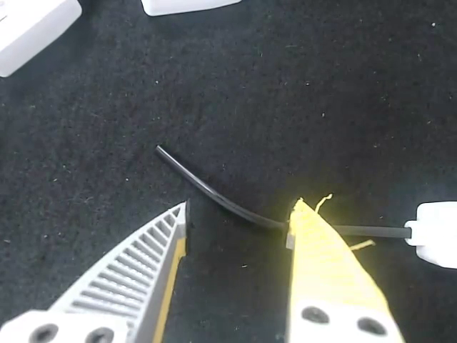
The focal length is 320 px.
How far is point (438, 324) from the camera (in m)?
0.16
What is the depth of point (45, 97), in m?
0.16
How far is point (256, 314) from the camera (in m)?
0.15
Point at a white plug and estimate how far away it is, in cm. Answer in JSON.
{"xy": [433, 230], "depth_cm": 15.0}
